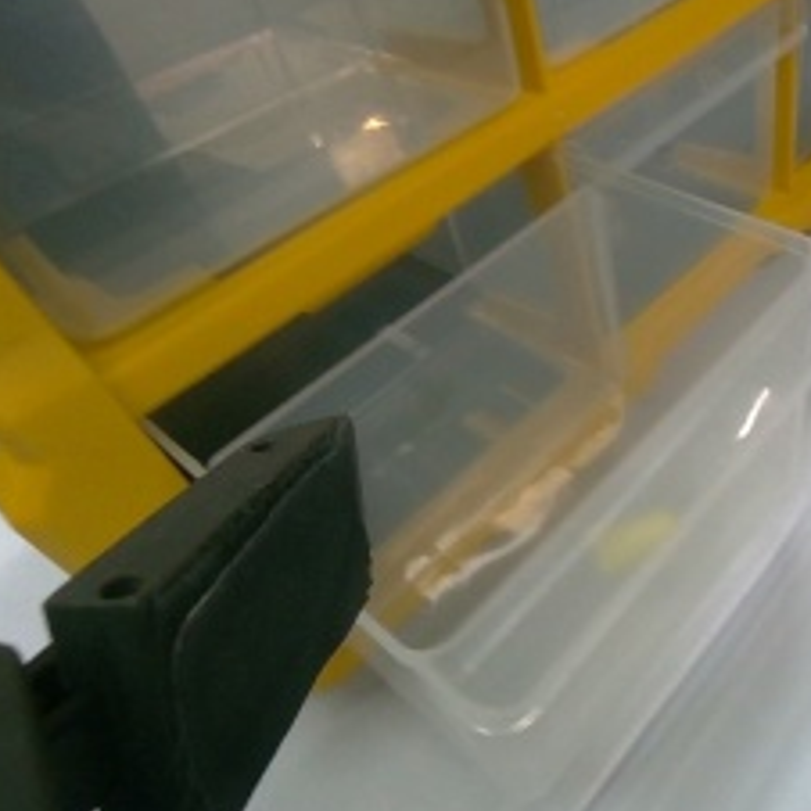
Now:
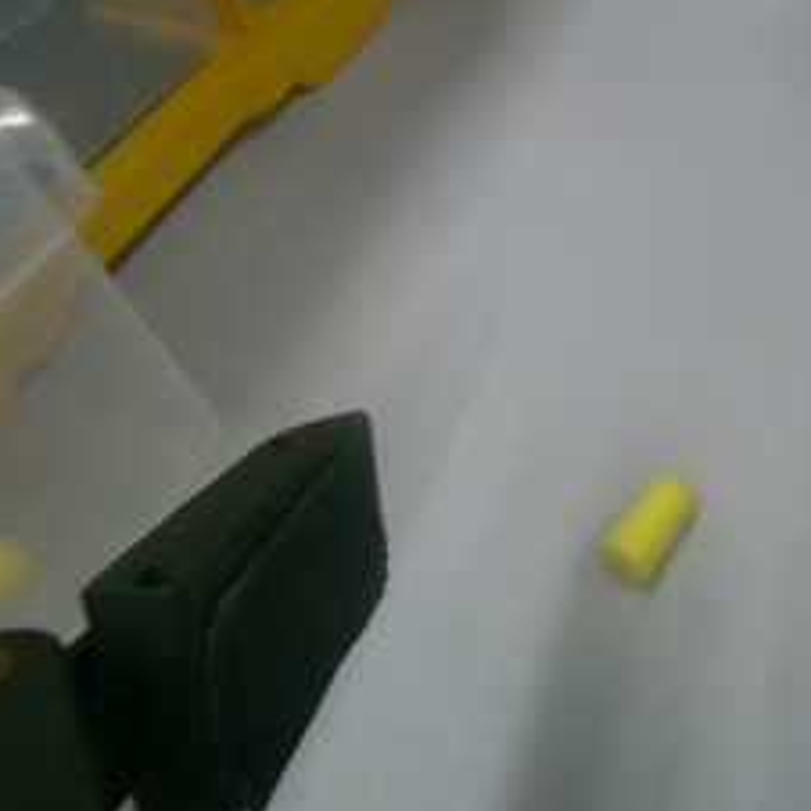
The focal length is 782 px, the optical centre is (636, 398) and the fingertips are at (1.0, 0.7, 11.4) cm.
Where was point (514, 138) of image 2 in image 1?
out of view
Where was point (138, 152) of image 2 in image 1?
[714, 268]
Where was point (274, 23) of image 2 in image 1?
[805, 185]
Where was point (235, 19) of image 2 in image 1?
[783, 181]
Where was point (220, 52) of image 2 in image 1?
[767, 203]
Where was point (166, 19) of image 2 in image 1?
[731, 177]
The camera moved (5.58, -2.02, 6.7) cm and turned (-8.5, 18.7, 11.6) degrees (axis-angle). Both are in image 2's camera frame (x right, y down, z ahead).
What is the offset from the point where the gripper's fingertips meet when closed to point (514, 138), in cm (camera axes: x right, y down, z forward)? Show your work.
In image 1: out of view, so can't triangulate
Estimated depth ≈ 25.1 cm
Right of the camera = (x − centre x) × depth ÷ focal length = (514 − 636) × 25.1 ÷ 782 = -3.9 cm
Down from the camera = (y − centre y) × depth ÷ focal length = (138 − 398) × 25.1 ÷ 782 = -8.3 cm
Offset = (right, down, depth) − fingertips = (-3.9, -8.3, 25.1) − (1.0, 0.7, 11.4) = (-4.9, -9.0, 13.7) cm
Is that point where the fingertips would close? no
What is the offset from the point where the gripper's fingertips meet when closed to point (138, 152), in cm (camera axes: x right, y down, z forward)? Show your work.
In image 1: (714, 268)
Lens distortion: small
Without the rotation = (714, 268) rotated by (8.5, -18.7, -11.6) degrees = (412, 152)
Parallax in x = 412 − 138 = 274 px
Pixels from centre = 412 − 636 = -224 px
Depth = (focal length × move right − pixels from centre × move ahead) ÷ parallax = (782 × 5.58 − (-224) × 6.7) ÷ 274 = (4363.56 − (-1500.8)) ÷ 274 = 5864.36 ÷ 274 = 21.4 cm
Right of the camera ≈ -13.8 cm
Down from the camera ≈ -6.8 cm
Offset = (right, down, depth) − fingertips = (-13.8, -6.8, 21.4) − (1.0, 0.7, 11.4) = (-14.8, -7.5, 10.0) cm
Is that point where the fingertips would close? no
